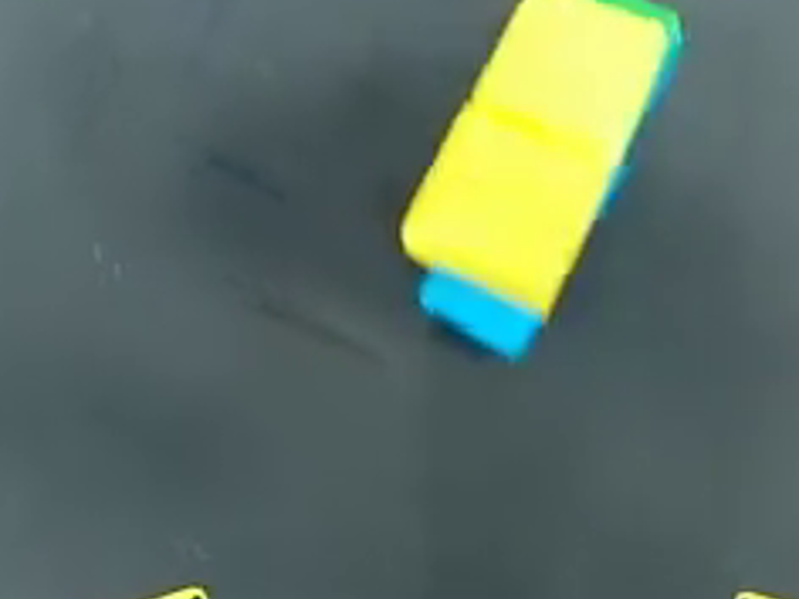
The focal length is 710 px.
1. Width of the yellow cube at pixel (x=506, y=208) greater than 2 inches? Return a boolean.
false
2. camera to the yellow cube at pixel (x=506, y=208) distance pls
around 13.2 centimeters
